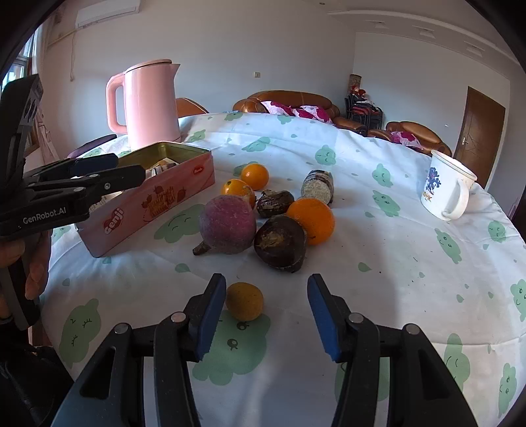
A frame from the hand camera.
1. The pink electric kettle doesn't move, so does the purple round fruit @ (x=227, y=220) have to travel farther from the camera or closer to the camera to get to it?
farther
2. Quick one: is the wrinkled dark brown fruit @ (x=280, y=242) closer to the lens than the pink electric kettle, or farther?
closer
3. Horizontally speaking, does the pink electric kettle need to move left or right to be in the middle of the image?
right
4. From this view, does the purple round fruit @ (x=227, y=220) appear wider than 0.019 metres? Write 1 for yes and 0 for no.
1
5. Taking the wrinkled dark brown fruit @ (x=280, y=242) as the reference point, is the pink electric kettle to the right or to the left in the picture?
left
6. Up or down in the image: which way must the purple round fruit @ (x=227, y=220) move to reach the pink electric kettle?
up
